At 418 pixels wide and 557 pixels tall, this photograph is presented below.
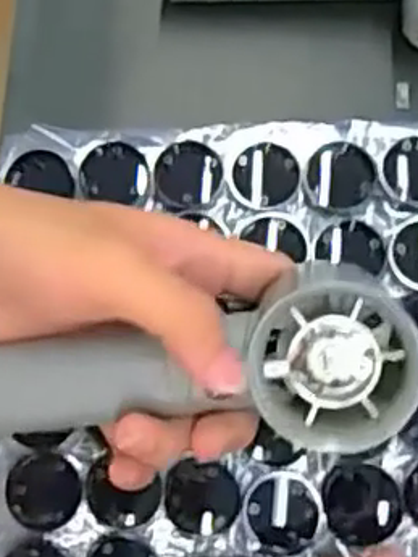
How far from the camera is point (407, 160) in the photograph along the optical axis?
0.409 meters

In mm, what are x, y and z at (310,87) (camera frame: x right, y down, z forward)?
(49, -92, 466)

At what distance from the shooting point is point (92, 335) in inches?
13.67

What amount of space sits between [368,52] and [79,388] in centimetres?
21.9

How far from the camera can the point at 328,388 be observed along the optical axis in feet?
1.120

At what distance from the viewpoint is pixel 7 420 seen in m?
0.357

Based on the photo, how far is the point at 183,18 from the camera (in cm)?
47.4

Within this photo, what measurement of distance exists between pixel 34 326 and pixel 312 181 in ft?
0.443

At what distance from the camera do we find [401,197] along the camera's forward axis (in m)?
0.405

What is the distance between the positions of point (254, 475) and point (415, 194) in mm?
131

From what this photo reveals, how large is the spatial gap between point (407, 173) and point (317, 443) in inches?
5.14

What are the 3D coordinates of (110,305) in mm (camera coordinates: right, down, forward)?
(-33, 9, 320)

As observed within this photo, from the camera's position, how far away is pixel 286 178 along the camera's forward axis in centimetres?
40.6

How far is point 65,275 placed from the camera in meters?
0.318

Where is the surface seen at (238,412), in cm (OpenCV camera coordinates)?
(1.0, 4.7, 34.8)

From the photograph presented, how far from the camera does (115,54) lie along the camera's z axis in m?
0.477
